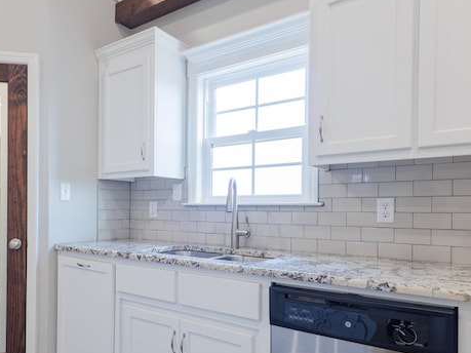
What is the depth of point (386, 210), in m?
1.95
